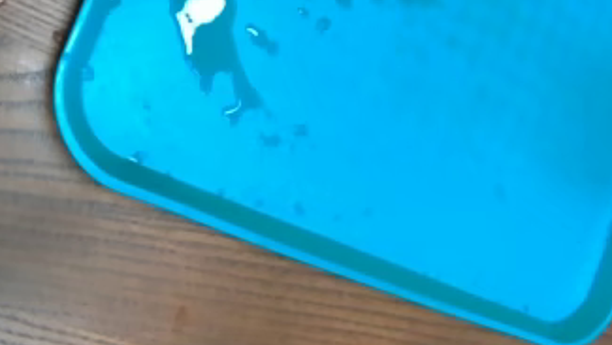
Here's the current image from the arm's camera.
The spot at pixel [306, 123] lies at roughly 33.4 cm from the camera.
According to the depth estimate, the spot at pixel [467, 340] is 41.9 cm from the camera.
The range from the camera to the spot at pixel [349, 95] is 34.5 cm.
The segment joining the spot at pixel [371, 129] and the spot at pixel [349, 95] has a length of 2.5 cm.
